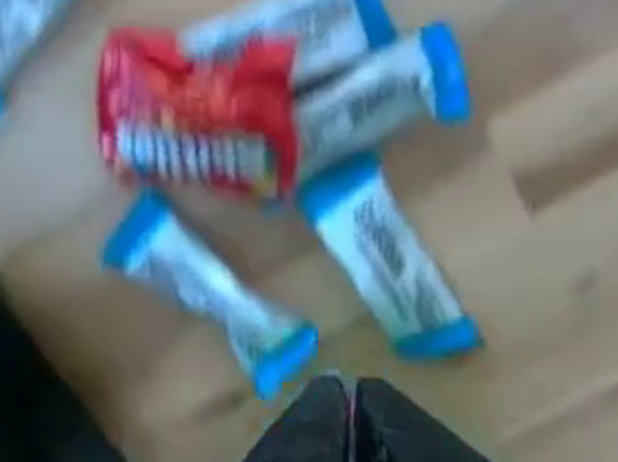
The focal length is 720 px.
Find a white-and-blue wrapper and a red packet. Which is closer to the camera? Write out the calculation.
White-and-blue wrapper: pixel (156, 252), depth ~ 28.2 cm
Red packet: pixel (196, 116), depth ~ 25.3 cm
Depths: 25.3 < 28.2
Answer: red packet
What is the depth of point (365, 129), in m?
0.269
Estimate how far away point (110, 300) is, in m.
0.304
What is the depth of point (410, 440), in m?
0.082
